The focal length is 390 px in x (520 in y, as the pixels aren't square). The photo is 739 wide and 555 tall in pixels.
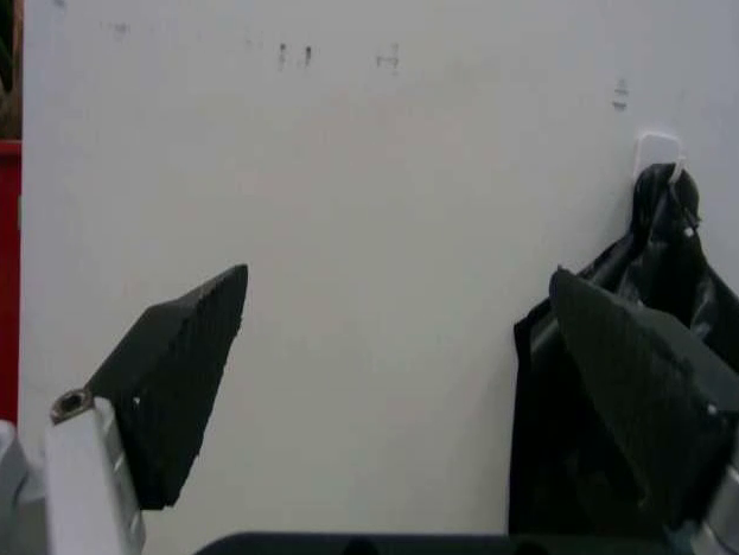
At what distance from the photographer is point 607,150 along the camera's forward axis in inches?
18.02

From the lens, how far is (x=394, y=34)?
0.449m

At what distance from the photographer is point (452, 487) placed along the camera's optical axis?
1.540 ft

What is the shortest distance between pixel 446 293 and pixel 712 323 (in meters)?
0.284

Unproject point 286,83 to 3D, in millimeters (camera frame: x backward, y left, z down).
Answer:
(-448, 97, -170)

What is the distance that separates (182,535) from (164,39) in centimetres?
44.8

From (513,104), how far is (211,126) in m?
0.356

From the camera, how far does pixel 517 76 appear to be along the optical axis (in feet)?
1.486

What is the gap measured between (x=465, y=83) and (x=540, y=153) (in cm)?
10.9

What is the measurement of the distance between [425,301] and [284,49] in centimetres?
27.8

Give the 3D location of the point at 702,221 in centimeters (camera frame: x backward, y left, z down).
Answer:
(-46.1, -40.1, -5.1)

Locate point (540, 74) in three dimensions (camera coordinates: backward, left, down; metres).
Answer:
(-0.453, -0.202, -0.180)

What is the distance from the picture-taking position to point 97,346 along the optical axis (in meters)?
0.457

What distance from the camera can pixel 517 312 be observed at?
46.4 centimetres

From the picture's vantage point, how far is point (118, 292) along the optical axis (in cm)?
45.5

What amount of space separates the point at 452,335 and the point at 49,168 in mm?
502

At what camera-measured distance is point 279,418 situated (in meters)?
0.463

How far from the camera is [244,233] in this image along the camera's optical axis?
45.5cm
